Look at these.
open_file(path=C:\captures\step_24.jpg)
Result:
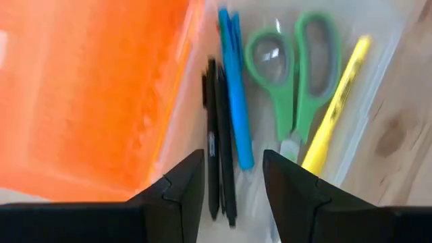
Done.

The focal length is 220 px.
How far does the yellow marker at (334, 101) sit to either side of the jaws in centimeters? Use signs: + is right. +8.5
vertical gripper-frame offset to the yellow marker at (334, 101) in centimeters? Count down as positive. -1.2
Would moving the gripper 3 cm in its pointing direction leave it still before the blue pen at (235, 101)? Yes
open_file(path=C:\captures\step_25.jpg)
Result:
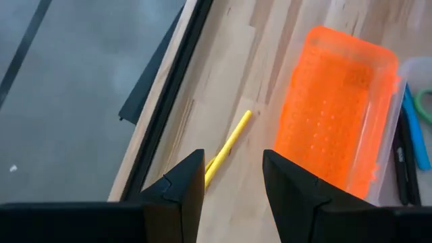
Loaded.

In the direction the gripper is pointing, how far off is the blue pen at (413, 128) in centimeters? 18.8
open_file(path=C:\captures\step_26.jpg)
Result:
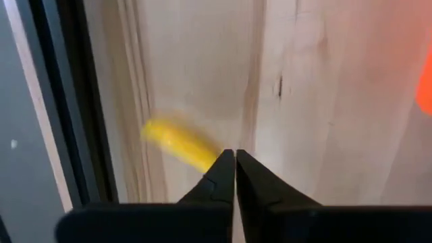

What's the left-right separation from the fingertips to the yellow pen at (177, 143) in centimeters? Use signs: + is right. -3.6
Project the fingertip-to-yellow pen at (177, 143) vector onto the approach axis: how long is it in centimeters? 3.2
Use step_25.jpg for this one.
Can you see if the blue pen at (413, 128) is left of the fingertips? No
